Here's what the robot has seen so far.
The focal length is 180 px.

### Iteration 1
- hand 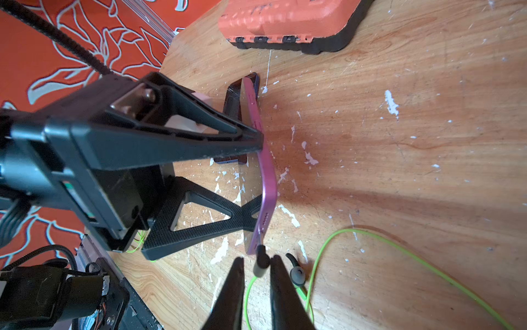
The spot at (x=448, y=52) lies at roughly 162 mm from the camera.
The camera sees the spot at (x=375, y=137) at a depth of 173 mm.
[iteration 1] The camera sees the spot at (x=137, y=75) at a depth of 681 mm.
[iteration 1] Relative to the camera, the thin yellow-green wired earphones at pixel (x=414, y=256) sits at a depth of 132 mm.

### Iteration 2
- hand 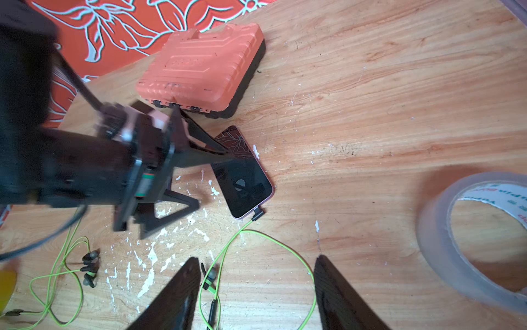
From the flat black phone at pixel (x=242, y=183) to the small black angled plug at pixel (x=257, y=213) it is 51 mm.

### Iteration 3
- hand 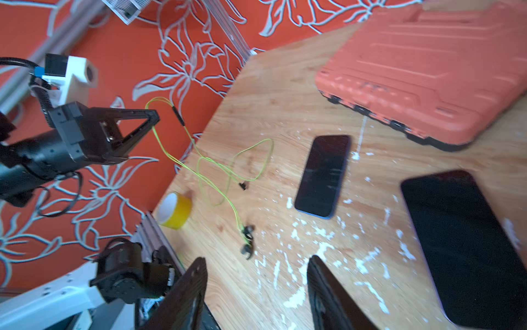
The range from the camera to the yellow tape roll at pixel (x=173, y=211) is 482 mm.
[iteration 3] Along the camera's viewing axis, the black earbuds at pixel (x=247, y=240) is 364 mm out.
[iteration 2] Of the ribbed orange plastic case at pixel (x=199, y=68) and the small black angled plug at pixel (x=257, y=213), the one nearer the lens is the small black angled plug.

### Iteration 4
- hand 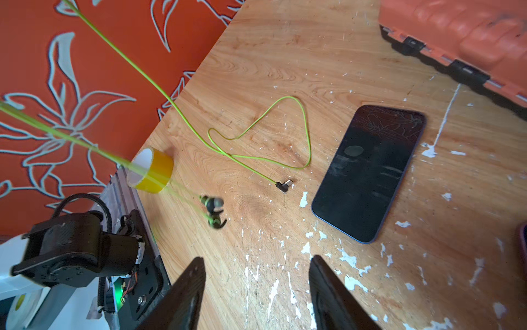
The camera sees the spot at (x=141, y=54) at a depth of 479 mm.
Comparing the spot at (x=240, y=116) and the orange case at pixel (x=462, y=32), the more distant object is the spot at (x=240, y=116).
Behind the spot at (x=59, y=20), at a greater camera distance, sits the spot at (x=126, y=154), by 189 mm.
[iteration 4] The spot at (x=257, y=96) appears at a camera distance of 364 mm.
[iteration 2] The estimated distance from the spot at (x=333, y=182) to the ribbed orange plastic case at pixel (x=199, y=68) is 311 mm.
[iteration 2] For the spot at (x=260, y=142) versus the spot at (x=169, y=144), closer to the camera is the spot at (x=169, y=144).
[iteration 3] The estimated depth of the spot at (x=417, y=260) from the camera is 215 mm.
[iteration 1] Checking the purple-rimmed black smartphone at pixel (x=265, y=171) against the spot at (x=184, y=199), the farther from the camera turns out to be the spot at (x=184, y=199).
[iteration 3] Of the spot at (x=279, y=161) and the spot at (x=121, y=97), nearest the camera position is the spot at (x=279, y=161).
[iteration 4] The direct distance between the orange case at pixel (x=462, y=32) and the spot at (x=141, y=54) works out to 599 mm.
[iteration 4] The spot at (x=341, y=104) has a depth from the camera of 265 mm.
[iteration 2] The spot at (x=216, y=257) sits 255 mm from the camera.
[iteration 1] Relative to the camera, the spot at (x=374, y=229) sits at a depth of 151 mm.
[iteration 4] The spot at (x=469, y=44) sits 165 mm from the camera.
